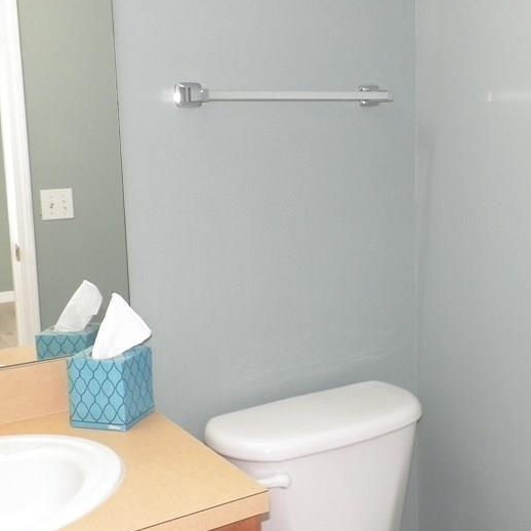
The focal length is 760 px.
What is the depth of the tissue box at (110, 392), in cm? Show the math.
Opposite edges: (125, 352), (124, 431)
Physical span ≈ 14.7 cm
Apparent span = √((125 − 124)² + (431 − 352)²) = 79 px
Depth = focal length × physical span / apparent span = 760 × 14.7 / 79 = 141.4 cm
